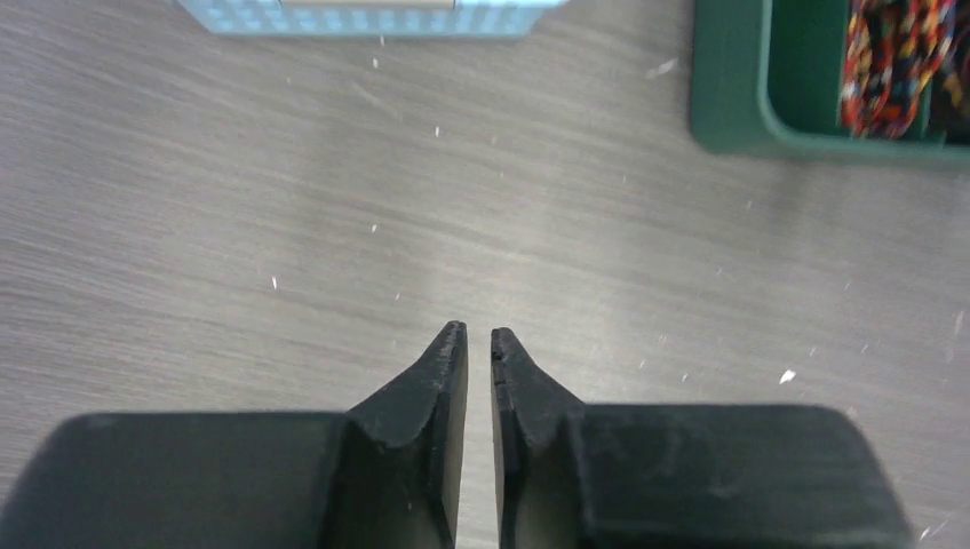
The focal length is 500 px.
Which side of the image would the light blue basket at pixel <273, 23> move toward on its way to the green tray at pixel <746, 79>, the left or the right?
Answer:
Right
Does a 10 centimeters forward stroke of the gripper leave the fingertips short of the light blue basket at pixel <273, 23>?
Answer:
Yes
